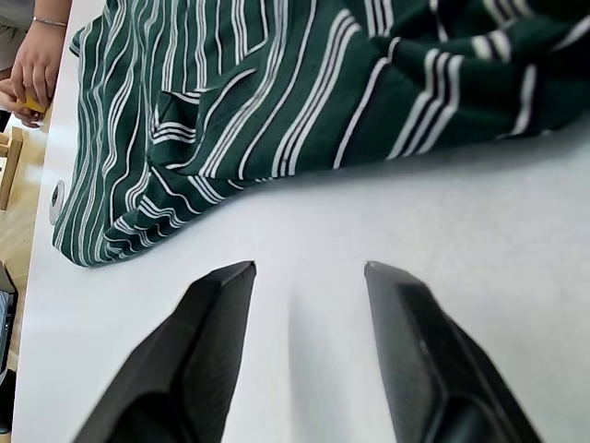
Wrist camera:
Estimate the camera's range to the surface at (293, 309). 13.0 cm.
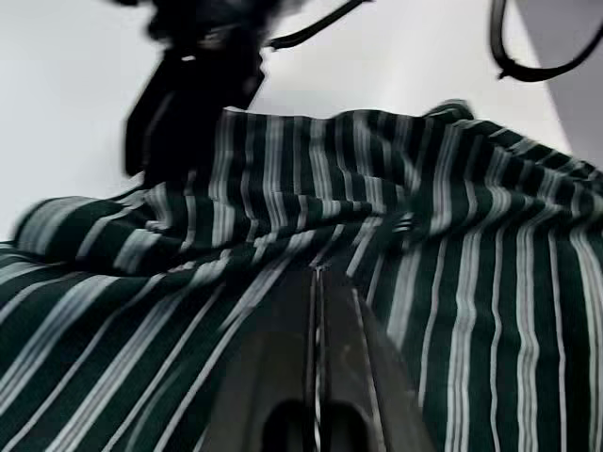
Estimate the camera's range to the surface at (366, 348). 6.3 cm.
